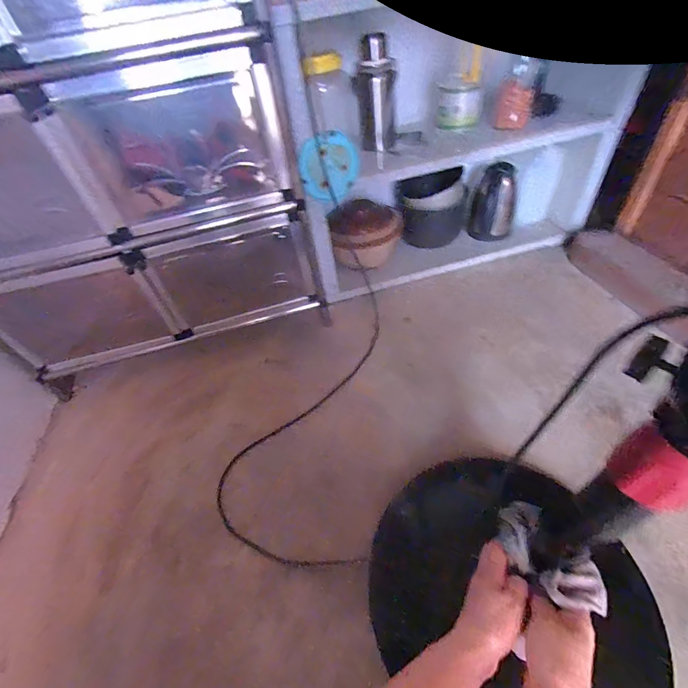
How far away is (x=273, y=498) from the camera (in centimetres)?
70.7

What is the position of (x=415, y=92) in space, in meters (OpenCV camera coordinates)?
(0.182, -0.639, 0.879)

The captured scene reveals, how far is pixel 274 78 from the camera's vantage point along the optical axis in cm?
61.2

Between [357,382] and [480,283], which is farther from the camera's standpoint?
[480,283]

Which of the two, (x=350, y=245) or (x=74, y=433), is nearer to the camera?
(x=74, y=433)

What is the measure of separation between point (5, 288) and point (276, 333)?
23.13 inches

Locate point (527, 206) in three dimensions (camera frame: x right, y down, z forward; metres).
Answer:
(0.591, -0.442, 1.115)

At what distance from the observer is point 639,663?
0.49 meters

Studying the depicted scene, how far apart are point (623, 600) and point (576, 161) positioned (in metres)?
1.08

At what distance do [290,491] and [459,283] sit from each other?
0.77 m

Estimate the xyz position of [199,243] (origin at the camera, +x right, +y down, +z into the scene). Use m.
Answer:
(-0.328, -0.229, 0.788)

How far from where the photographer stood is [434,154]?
3.171ft

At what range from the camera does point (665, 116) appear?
84.9 centimetres

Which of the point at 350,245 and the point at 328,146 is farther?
the point at 350,245

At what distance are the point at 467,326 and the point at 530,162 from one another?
54.0 centimetres

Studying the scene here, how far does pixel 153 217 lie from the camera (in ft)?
2.35

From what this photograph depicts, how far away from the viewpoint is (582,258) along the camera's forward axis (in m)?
1.02

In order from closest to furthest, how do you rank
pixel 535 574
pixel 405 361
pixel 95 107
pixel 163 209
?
pixel 535 574
pixel 95 107
pixel 163 209
pixel 405 361

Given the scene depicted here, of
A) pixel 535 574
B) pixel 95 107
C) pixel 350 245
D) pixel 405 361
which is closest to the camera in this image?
pixel 535 574

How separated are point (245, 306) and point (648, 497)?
863mm

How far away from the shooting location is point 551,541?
0.38 m

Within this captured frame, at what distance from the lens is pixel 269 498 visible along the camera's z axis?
0.71 metres

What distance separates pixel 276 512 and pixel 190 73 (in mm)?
826
